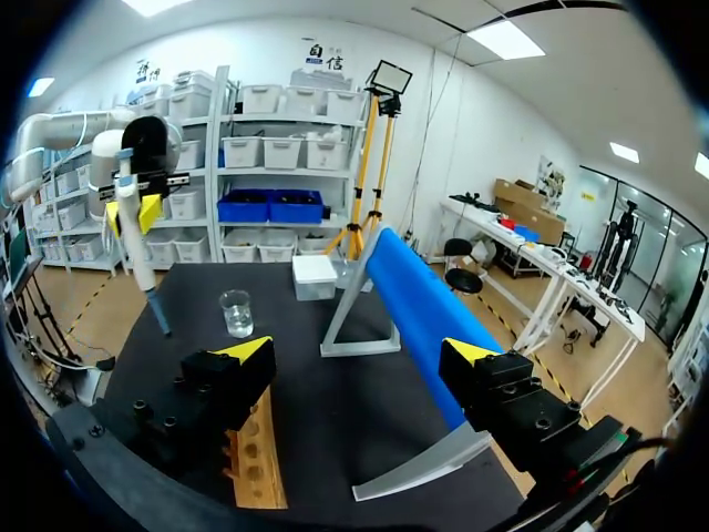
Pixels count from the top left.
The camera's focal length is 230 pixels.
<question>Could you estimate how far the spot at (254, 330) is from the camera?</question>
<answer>0.45 metres.</answer>
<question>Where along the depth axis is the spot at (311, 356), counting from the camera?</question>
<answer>0.42 metres.</answer>
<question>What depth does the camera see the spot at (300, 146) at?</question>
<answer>1.63 metres.</answer>
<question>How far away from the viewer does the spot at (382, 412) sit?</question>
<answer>0.33 metres.</answer>
